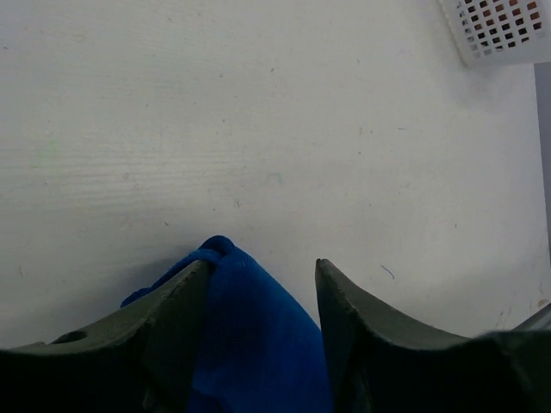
Q: Suppose the picture is rotated 270 degrees clockwise. Is the basket at <496, 32> then in the top or bottom half?
A: Top.
Q: To shove the basket at <496, 32> toward the middle of the image, which side of it do you press on, left or right?
A: Right.
